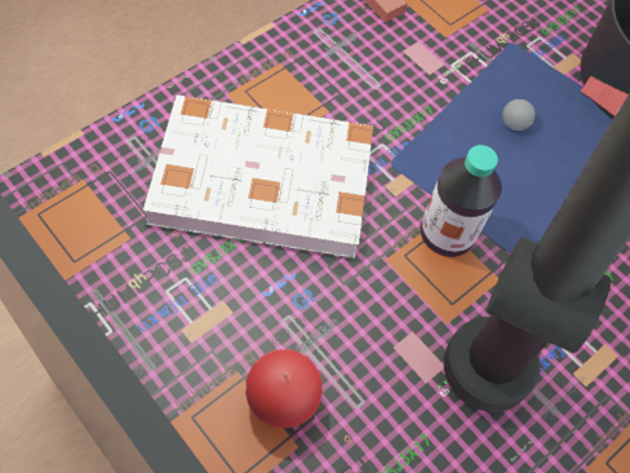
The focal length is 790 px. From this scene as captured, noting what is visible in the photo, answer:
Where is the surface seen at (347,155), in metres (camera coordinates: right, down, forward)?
(0.039, -0.096, 0.942)

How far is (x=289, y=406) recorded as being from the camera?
0.761 metres

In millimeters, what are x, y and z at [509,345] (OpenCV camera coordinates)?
(180, 101, 739)

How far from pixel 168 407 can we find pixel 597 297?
0.432m

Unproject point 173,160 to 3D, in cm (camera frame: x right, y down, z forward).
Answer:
(-16.5, -8.8, 91.8)

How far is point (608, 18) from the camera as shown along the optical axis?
0.987 metres

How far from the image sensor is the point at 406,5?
3.588 feet

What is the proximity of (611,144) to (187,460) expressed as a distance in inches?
14.28

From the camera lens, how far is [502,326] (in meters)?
0.729

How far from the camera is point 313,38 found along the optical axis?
3.514 feet

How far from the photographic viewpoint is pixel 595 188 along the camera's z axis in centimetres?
57.5

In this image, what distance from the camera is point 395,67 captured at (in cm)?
105.7

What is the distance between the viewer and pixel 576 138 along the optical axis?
40.24 inches

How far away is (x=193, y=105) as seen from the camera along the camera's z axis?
0.959 meters

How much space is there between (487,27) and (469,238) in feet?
1.224
